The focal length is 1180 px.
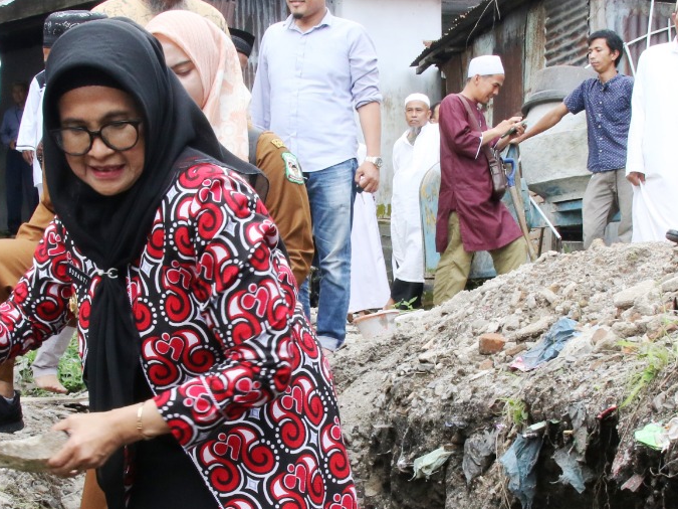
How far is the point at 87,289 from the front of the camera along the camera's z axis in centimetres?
266

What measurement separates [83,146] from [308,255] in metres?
2.74

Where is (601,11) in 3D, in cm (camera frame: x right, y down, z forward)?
(260, -240, 1189)

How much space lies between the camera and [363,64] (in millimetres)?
5925

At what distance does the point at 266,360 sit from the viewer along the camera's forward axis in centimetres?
227

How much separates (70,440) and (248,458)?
367 millimetres

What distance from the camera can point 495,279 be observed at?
7.15 m

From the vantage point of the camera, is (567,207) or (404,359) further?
(567,207)

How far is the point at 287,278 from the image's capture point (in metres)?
2.40

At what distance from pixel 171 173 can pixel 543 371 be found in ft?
5.75

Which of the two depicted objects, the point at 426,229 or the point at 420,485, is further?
the point at 426,229

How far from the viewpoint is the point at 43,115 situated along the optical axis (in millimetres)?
2404

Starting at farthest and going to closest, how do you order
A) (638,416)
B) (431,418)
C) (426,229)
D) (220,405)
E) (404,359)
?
(426,229) → (404,359) → (431,418) → (638,416) → (220,405)

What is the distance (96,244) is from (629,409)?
1404 millimetres

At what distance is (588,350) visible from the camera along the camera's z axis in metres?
3.72

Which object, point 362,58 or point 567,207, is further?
point 567,207

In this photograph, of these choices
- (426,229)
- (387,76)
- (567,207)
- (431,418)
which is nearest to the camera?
(431,418)

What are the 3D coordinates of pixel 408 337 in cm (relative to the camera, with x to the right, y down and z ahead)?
(38, 46, 651)

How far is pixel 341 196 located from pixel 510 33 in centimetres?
872

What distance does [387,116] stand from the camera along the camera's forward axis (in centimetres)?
1684

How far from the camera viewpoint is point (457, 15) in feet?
55.0

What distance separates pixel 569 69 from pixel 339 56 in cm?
590

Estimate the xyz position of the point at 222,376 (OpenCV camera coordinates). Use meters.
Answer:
(-0.22, 0.23, 2.23)
